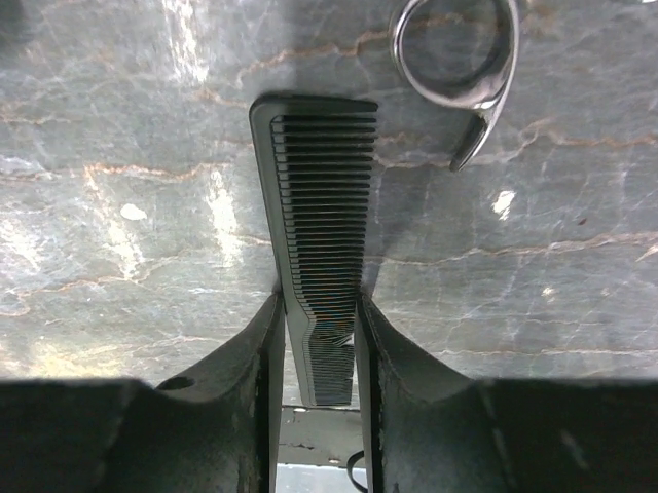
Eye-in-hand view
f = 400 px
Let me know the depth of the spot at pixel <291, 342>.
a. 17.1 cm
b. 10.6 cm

a. 17.1 cm

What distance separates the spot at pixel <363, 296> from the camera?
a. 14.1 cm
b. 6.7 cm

a. 14.1 cm

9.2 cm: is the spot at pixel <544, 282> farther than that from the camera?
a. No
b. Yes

b. Yes

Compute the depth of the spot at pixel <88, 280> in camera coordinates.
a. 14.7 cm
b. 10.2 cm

a. 14.7 cm

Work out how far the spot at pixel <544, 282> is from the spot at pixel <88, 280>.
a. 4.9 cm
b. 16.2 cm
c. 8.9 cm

b. 16.2 cm

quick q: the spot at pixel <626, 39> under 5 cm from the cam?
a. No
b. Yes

a. No

